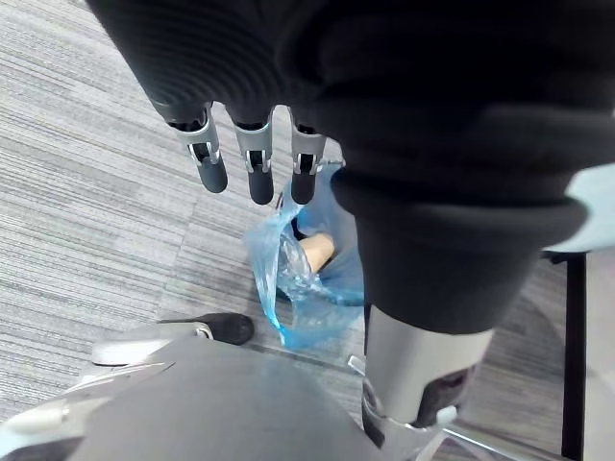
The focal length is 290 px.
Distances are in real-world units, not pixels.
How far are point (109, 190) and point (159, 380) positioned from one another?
1.709 feet

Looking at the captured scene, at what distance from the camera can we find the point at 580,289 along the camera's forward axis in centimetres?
87.1

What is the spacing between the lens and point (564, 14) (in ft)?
0.108

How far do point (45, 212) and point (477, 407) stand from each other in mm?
991

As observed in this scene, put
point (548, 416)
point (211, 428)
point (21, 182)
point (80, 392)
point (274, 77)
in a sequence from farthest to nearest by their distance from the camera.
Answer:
point (548, 416)
point (21, 182)
point (80, 392)
point (211, 428)
point (274, 77)

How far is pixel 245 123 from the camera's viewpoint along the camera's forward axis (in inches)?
4.33

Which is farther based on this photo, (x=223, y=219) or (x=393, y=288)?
(x=223, y=219)

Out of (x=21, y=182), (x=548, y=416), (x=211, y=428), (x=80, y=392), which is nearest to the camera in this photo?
(x=211, y=428)

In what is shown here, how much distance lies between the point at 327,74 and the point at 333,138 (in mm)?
13

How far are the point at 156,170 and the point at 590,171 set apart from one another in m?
0.716

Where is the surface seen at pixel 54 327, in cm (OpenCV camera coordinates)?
(-43.3, 14.7, 47.9)

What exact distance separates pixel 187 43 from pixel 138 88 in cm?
69.2

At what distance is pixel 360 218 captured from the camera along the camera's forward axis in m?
0.065

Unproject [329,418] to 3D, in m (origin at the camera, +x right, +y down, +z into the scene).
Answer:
(0.006, 0.078, 0.126)

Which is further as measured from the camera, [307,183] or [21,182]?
[21,182]

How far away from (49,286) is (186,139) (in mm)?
545

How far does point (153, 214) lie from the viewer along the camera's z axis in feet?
1.845

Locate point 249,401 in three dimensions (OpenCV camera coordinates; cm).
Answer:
(-3.1, 7.6, 13.6)

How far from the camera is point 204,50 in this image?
0.062 meters

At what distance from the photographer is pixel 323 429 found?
0.388ft

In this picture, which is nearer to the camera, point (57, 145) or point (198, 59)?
point (198, 59)

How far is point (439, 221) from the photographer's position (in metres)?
0.054

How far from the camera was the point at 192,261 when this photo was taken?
569 millimetres
